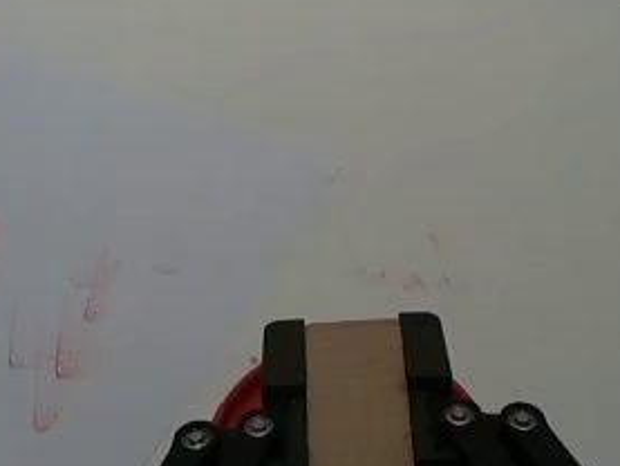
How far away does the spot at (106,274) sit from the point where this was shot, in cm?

24.1 centimeters

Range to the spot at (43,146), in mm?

268 millimeters

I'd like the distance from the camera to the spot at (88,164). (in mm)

266 millimeters

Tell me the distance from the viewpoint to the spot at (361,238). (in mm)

258 millimeters

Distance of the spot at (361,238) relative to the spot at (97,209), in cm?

7.6 centimeters

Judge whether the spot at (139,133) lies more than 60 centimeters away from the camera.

no

